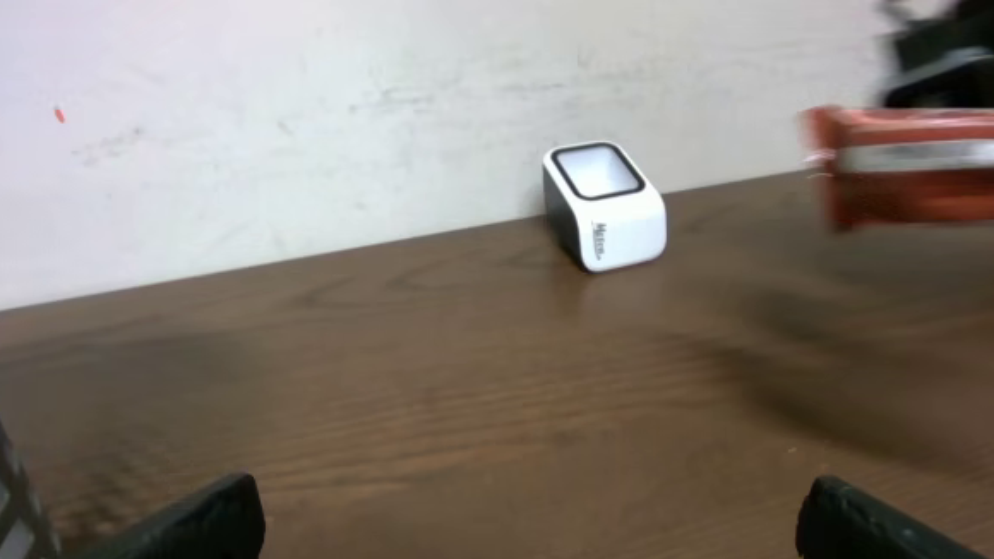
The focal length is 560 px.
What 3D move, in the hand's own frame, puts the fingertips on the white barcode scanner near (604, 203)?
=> right by 68 millimeters, down by 61 millimeters and forward by 417 millimeters
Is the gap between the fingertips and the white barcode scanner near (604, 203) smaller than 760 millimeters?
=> yes
